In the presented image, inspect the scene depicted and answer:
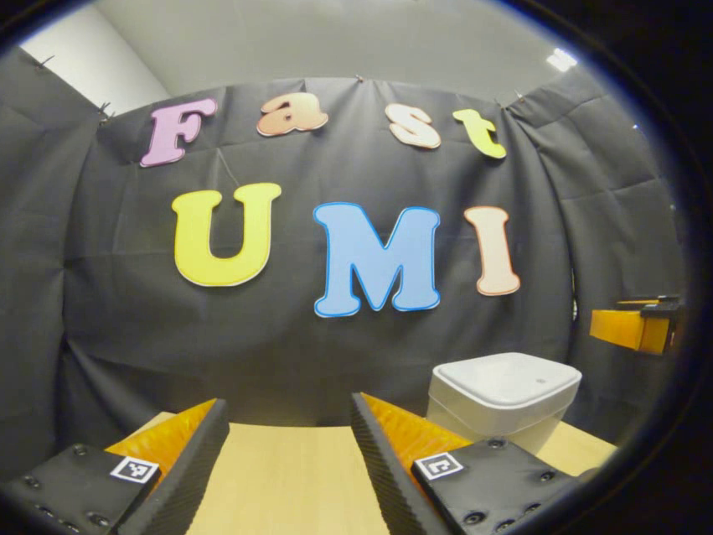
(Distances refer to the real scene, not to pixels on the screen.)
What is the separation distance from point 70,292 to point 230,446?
0.859 meters

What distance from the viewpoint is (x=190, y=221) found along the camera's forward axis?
2.302ft

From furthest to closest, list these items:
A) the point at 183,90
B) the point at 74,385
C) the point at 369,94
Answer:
the point at 183,90 → the point at 369,94 → the point at 74,385

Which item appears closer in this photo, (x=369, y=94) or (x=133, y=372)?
(x=133, y=372)

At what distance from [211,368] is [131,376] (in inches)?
12.42

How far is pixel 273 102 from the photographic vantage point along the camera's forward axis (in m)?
0.851

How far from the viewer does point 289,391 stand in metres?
0.686

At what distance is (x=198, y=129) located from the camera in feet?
2.530

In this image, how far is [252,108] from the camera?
0.836 metres

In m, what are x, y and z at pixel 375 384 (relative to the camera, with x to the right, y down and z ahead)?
(0.077, 0.394, 0.742)

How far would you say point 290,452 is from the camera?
1.710 ft

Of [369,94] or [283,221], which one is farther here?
[369,94]

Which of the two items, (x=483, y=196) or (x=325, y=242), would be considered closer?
(x=325, y=242)

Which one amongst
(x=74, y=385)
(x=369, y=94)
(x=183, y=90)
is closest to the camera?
(x=74, y=385)

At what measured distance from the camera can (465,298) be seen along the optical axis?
2.794 feet

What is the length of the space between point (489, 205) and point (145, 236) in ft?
4.139

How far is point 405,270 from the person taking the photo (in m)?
0.819

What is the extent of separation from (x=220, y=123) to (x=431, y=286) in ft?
3.287

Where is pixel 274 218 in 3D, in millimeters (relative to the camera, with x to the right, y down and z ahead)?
(-240, -170, 763)

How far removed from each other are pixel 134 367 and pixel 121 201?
0.682m

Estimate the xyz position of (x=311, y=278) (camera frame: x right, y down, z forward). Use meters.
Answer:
(-0.128, 0.036, 0.752)

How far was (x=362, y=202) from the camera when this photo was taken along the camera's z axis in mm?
836

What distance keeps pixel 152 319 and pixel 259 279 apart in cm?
37.9
